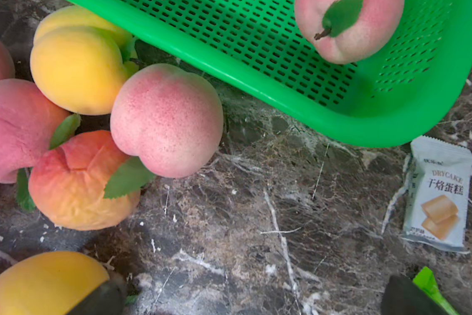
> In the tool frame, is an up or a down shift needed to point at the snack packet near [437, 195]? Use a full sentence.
In the end effector's frame, the vertical direction toward the snack packet near [437, 195] is down.
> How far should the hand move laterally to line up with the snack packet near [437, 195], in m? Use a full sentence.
The lateral shift required before the jaws line up with the snack packet near [437, 195] is 0.150 m to the right.
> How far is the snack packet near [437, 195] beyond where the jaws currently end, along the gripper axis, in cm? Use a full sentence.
The axial distance from the jaws to the snack packet near [437, 195] is 12.6 cm.
